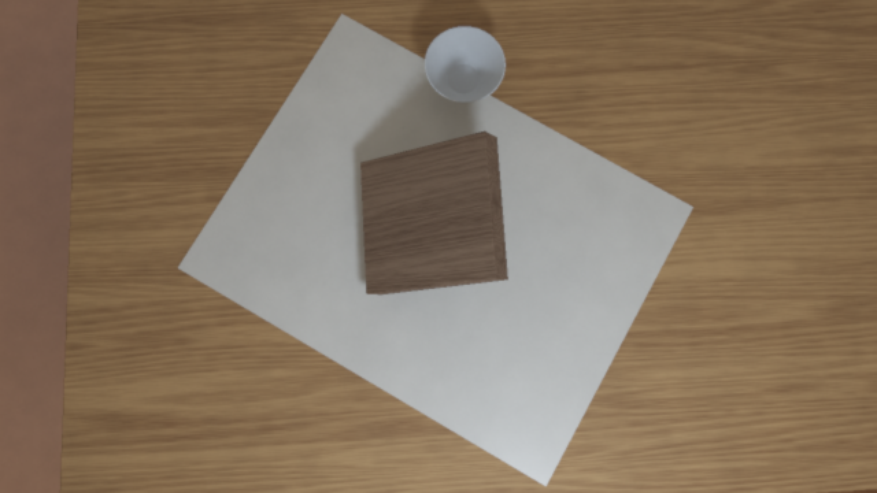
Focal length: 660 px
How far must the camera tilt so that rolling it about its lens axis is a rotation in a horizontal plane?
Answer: 9°
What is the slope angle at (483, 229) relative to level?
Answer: 33°
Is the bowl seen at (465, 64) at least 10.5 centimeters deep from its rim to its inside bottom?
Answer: no
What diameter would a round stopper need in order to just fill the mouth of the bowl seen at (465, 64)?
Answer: 10.4 centimeters
